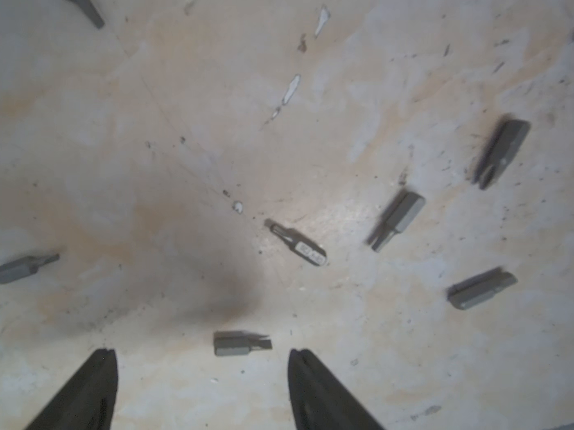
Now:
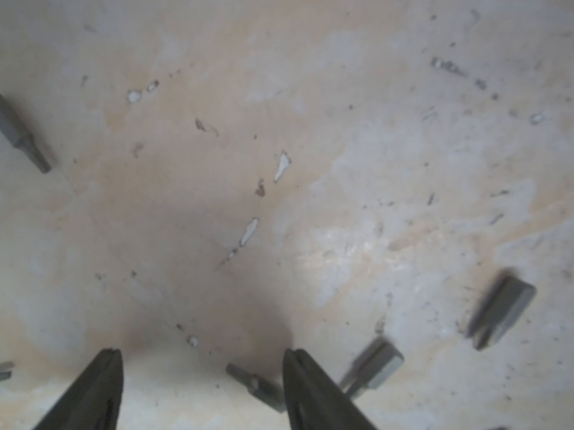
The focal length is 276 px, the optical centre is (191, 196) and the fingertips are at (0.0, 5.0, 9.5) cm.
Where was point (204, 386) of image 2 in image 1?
[248, 253]
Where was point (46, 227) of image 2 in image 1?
[96, 93]
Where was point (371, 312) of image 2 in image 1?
[396, 164]
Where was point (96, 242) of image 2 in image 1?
[146, 107]
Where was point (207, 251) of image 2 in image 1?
[252, 111]
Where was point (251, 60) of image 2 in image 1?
out of view
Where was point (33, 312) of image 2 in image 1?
[80, 189]
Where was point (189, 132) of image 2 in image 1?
out of view
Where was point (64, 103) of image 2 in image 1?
out of view
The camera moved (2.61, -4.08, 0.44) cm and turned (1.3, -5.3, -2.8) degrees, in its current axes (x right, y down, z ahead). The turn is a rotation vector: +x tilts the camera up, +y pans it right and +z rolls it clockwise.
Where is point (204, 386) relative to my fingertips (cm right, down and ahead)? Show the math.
Match in image 1: (248, 253)
Lens distortion: small
Without the rotation = (248, 253) rotated by (-1.3, 5.3, 2.8) degrees = (272, 264)
Parallax in y = 264 - 386 = -122 px
Pixels from centre = 264 - 196 = 68 px
Depth = (focal length × move down - pixels from centre × move ahead) / parallax = (276 × (-4.08) - 68 × 0.44) / (-122) = (-1126.08 - 29.92) / (-122) = -1156 / (-122) = 9.5 cm
Right of the camera ≈ 0.5 cm
Down from the camera ≈ 6.1 cm
From the fingertips = (right, down, depth) - fingertips = (0.5, 6.1, 9.5) - (0.0, 5.0, 9.5) = (0.5, 1.1, 0.0) cm
Would closing now pinch that exact spot? yes
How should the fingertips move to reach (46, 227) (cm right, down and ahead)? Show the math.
Match in image 1: (96, 93)
Lens distortion: small
Without the rotation = (96, 93) rotated by (-1.3, 5.3, 2.8) degrees = (129, 99)
Parallax in y = 99 - 227 = -128 px
Pixels from centre = 99 - 196 = -97 px
Depth = (focal length × move down - pixels from centre × move ahead) / parallax = (276 × (-4.08) - (-97) × 0.44) / (-128) = (-1126.08 - (-42.68)) / (-128) = -1083.4 / (-128) = 8.5 cm
Right of the camera = (x - centre x) × depth / focal length = (46 - 191) × 8.5 / 276 = -4.5 cm
Down from the camera = (y - centre y) × depth / focal length = (227 - 196) × 8.5 / 276 = 1.0 cm
From the fingertips = (right, down, depth) - fingertips = (-4.5, 1.0, 8.5) - (0.0, 5.0, 9.5) = (-4.5, -4.0, -1.0) cm
Would closing now pinch that exact spot? no
